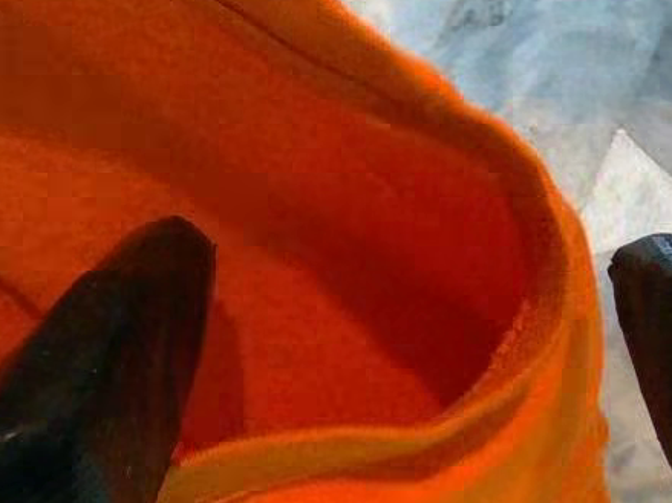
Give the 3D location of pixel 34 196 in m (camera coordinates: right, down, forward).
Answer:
(-0.051, -0.009, 0.106)

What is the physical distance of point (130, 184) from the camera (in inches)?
4.27

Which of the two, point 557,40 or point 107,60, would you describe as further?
point 557,40

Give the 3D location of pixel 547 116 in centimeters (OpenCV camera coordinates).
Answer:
(27.1, -17.3, 77.9)

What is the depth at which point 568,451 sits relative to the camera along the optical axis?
0.333 ft

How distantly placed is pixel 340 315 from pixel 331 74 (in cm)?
4.4

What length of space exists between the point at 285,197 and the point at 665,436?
7.3 centimetres

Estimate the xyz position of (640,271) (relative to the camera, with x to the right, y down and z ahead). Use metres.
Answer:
(0.043, 0.003, 0.086)

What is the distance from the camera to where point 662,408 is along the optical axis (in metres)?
0.087

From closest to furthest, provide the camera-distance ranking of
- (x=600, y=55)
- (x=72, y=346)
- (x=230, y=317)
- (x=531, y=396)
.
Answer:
(x=72, y=346) → (x=531, y=396) → (x=230, y=317) → (x=600, y=55)

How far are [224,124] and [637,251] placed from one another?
6.9 centimetres

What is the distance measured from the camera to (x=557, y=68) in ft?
2.622

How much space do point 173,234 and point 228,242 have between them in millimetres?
25

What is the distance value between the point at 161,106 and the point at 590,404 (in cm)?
8.5

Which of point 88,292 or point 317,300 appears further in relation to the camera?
point 317,300

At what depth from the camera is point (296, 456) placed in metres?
0.084

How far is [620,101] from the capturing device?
746 mm

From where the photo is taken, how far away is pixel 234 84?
0.333 feet

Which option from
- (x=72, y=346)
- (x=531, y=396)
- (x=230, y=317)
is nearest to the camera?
(x=72, y=346)

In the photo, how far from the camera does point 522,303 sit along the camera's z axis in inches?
3.76

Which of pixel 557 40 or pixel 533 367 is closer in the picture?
pixel 533 367

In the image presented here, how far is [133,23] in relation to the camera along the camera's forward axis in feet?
0.319

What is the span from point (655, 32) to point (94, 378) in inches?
34.35
